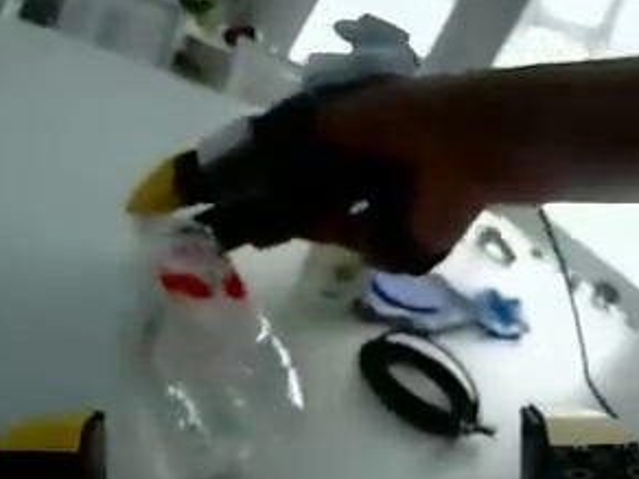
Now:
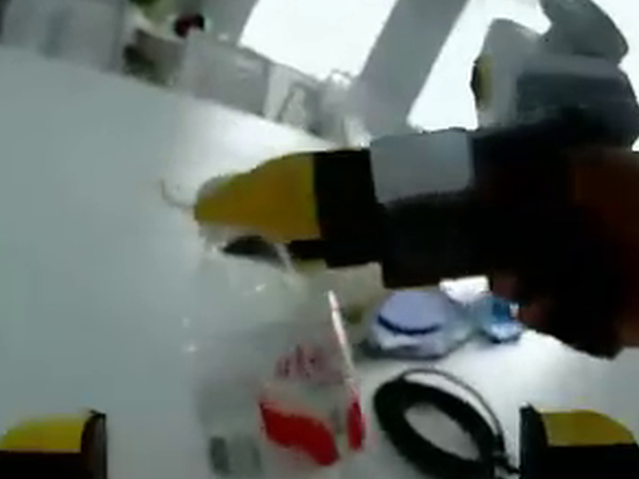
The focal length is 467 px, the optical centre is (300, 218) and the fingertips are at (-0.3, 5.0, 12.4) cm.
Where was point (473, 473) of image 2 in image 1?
[443, 422]
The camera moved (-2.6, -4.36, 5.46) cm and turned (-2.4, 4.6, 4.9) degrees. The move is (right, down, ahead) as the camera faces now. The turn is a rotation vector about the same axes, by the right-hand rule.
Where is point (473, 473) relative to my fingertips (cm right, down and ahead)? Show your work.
In image 1: (443, 422)
Lens distortion: too large to triangulate
Depth by eye: about 25.5 cm
Right of the camera: about 11.2 cm
Down from the camera: about 16.6 cm
Offset = (right, down, depth) - fingertips = (11.2, 16.6, 25.5) - (-0.3, 5.0, 12.4) = (11.5, 11.6, 13.1) cm
Between the fingers? no
